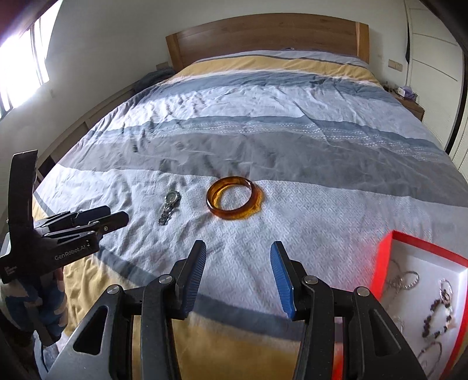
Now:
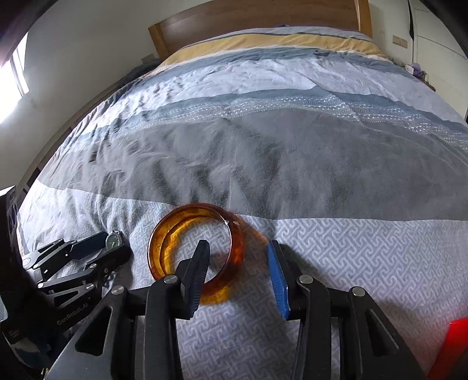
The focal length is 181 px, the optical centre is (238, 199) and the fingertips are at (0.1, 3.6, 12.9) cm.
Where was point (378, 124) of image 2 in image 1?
[339, 142]
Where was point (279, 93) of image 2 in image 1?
[278, 119]
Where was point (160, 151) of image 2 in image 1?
[202, 150]
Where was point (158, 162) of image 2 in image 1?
[206, 156]
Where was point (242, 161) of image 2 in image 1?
[256, 159]
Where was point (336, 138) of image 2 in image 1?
[306, 150]
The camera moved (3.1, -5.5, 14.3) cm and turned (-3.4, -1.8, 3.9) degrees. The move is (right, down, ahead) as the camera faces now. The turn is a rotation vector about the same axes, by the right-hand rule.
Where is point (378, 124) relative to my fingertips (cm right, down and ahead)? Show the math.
Same point in image 1: (339, 142)
Lens distortion: too large to triangulate
Estimated depth ~ 16.0 cm
Right of the camera ~ 17.6 cm
Down from the camera ~ -9.4 cm
Offset = (right, down, depth) - fingertips = (17.6, -9.4, 16.0) - (0.1, 3.6, 12.9) = (17.5, -13.0, 3.1) cm
Is that point where the fingertips would close? no
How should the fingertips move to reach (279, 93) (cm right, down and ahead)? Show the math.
Same point in image 1: (278, 119)
Lens distortion: too large to triangulate
Estimated depth ~ 25.4 cm
Right of the camera ~ 6.8 cm
Down from the camera ~ -17.4 cm
Offset = (right, down, depth) - fingertips = (6.8, -17.4, 25.4) - (0.1, 3.6, 12.9) = (6.7, -21.0, 12.5) cm
Is that point where the fingertips would close? no
